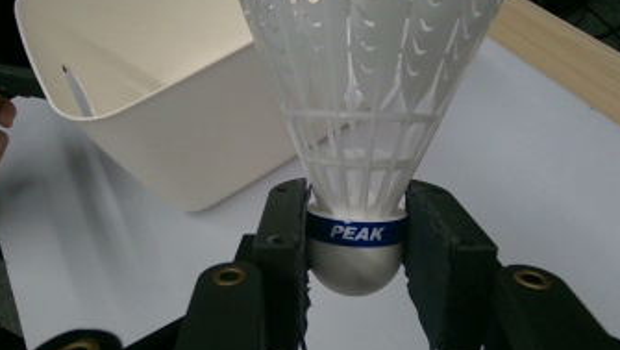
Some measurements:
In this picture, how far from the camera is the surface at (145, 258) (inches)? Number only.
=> 13.3
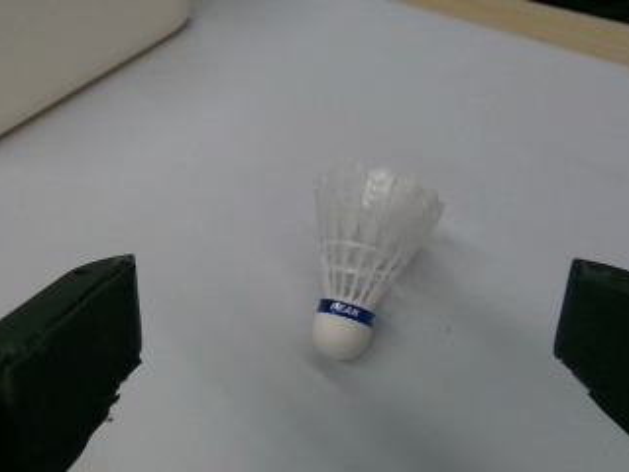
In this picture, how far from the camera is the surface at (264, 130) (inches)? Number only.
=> 11.1
